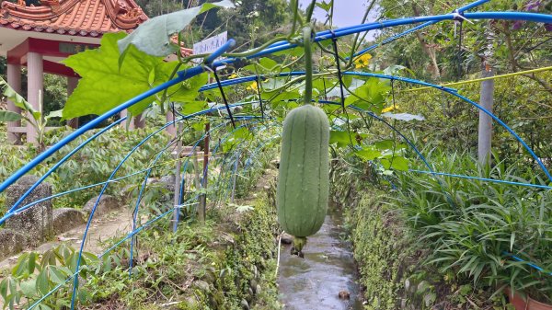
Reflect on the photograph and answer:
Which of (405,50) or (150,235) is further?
(405,50)

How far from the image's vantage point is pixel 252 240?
437 centimetres

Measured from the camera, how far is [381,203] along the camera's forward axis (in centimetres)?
464

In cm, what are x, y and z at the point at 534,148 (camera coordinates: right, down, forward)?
(245, -6, 380)

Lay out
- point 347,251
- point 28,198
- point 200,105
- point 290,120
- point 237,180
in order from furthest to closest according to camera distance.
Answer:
point 347,251 → point 237,180 → point 28,198 → point 200,105 → point 290,120

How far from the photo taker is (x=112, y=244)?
9.00 ft

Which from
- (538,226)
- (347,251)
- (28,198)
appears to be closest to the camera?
(538,226)

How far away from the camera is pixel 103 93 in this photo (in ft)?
3.29

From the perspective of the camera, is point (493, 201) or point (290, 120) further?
point (493, 201)

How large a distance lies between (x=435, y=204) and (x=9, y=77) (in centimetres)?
1003

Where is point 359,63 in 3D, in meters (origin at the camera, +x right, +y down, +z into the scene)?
(0.46, -0.50, 2.21)

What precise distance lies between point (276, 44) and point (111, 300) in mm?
1833

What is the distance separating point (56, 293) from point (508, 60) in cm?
326

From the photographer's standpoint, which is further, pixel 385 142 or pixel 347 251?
pixel 347 251

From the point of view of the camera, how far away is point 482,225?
259 cm

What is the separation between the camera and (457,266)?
2.67 m

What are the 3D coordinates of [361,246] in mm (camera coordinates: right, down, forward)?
(1070, 1146, 5059)

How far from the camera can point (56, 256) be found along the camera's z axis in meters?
1.84

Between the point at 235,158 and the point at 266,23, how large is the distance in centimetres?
1780

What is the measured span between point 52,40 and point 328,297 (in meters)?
7.24

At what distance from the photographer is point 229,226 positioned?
3736mm

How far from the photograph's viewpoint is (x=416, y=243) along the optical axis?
303 centimetres

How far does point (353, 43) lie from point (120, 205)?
5.09 meters
